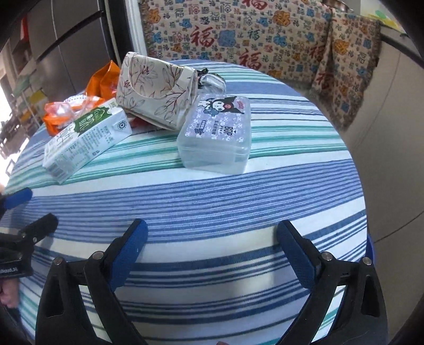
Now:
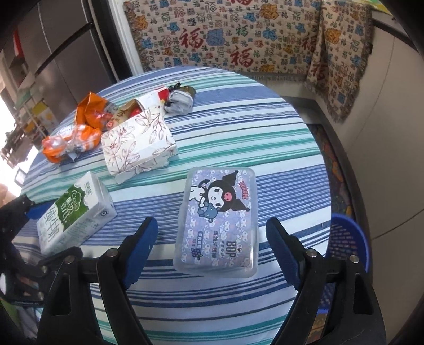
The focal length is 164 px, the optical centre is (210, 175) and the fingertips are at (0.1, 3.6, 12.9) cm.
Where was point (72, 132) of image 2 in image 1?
[83, 102]
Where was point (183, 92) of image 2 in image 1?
[216, 76]
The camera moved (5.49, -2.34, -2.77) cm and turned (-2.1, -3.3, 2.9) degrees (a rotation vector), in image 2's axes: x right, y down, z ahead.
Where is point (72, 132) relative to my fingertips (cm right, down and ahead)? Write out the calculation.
Same point in image 1: (83, 102)
Lens distortion: too large to triangulate
Depth by eye ~ 18.2 cm
Right of the camera ~ -21.6 cm
Down from the camera ~ -6.8 cm
Offset = (right, down, depth) - fingertips = (-21.6, -6.8, 18.2) - (0.1, 3.6, 12.9) = (-21.7, -10.4, 5.3) cm
Between the fingers? no
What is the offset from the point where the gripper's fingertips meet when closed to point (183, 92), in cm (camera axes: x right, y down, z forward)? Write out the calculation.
Same point in image 1: (216, 76)
Lens distortion: too large to triangulate
Depth by eye ~ 22.6 cm
Right of the camera ~ -4.1 cm
Down from the camera ~ -12.7 cm
Offset = (right, down, depth) - fingertips = (-4.1, -12.7, 22.6) - (0.1, 3.6, 12.9) = (-4.2, -16.3, 9.7) cm
Between the fingers? no
